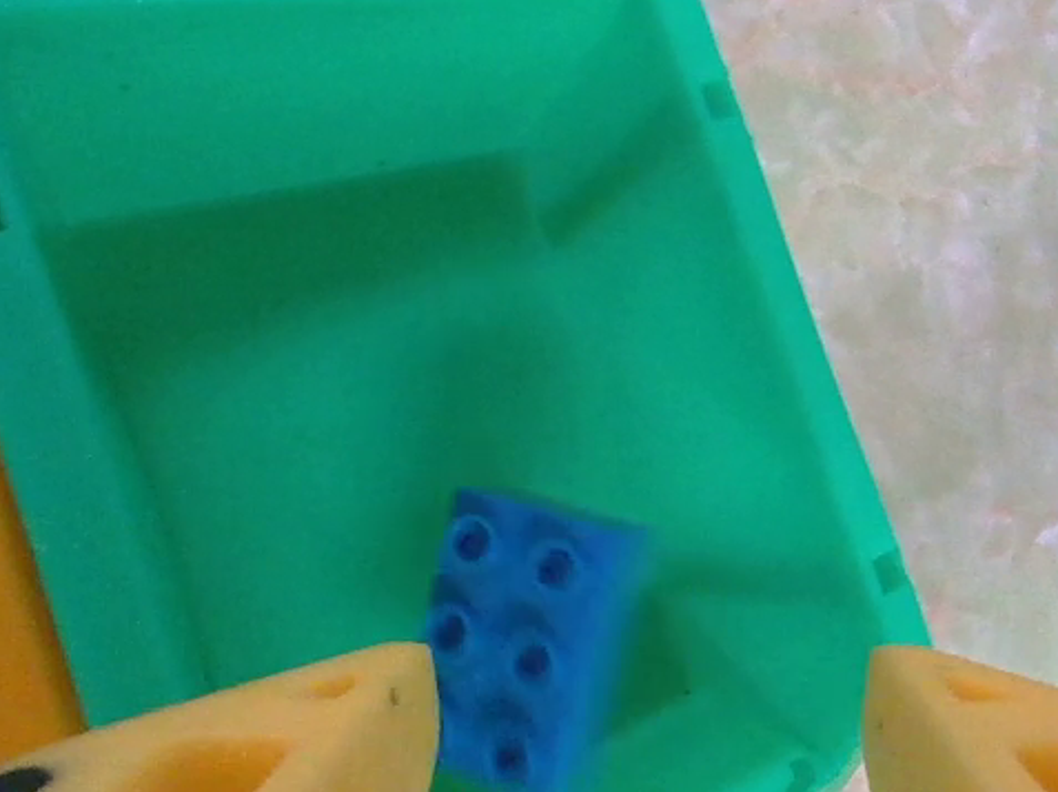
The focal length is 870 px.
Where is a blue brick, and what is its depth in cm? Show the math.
Pixel: (533, 589)
Opposite edges: (486, 784), (555, 508)
Size in the image = sqrt((555 - 486)^2 + (784 - 508)^2) = 284 px
Real size: about 5.2 cm
Depth = focal length * real size / size in the image = 870 * 5.2 / 284 = 15.9 cm
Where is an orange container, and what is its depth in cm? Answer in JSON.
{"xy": [1, 684], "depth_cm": 9.7}
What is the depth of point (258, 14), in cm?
12.5
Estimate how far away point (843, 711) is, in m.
0.165
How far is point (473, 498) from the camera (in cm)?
17.5
